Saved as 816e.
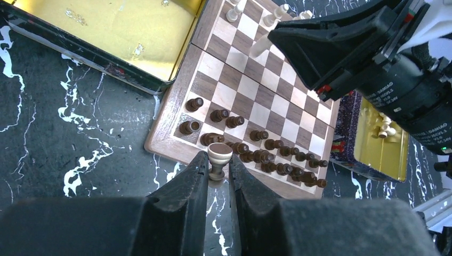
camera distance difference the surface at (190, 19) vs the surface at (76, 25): 2.6 inches
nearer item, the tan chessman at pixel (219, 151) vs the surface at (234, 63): the tan chessman at pixel (219, 151)
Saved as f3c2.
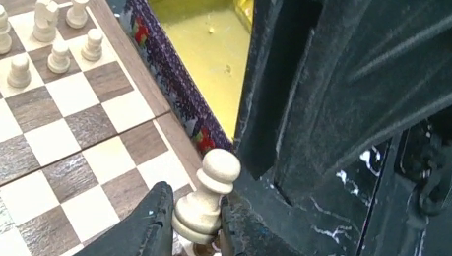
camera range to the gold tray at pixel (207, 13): 17.1 inches
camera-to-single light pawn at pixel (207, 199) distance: 4.8 inches
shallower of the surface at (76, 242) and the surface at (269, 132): the surface at (269, 132)
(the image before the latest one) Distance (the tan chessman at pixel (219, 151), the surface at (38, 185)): 8.2 inches
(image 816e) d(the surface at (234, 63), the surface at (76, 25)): 7.6 inches
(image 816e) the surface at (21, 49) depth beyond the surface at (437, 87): 1.7 inches
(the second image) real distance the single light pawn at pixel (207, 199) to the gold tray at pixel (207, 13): 13.4 inches
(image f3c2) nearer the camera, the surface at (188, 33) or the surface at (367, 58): the surface at (367, 58)
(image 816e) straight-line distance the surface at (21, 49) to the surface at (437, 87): 15.3 inches
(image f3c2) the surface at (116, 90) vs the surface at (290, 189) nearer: the surface at (290, 189)
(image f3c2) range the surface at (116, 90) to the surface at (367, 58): 10.2 inches
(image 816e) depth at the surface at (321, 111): 15.4 inches
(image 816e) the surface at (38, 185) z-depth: 9.0 inches
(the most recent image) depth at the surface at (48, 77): 12.4 inches
